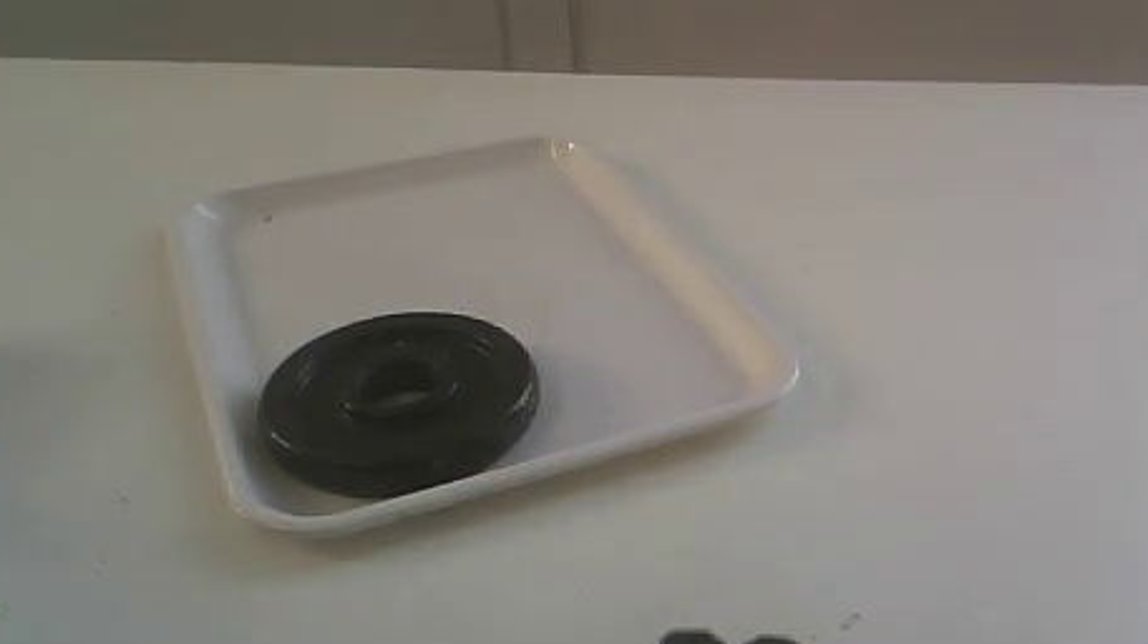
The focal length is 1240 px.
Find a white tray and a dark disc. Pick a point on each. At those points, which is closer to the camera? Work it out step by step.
White tray: pixel (524, 237), depth ≈ 55.1 cm
Dark disc: pixel (396, 403), depth ≈ 42.4 cm
Comparison: 42.4 < 55.1
Closer to the camera: dark disc
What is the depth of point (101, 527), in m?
0.41
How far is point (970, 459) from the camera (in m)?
0.42
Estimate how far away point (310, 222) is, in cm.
56.6
